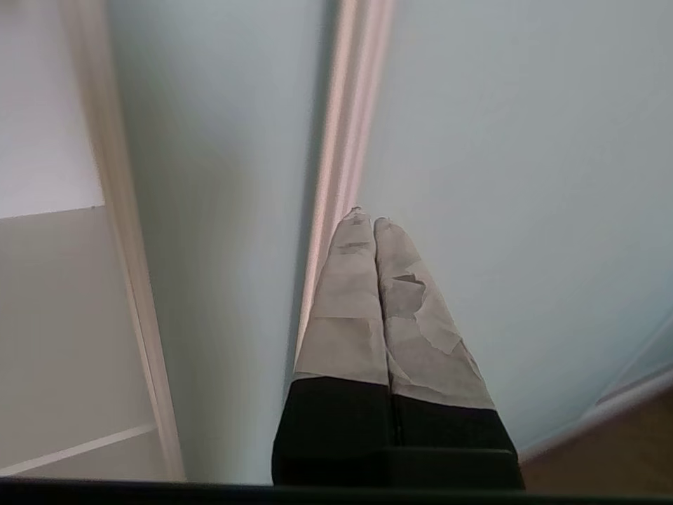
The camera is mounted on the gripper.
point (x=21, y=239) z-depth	29.3 inches.
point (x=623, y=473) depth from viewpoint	45.0 inches.
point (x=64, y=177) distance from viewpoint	28.1 inches.
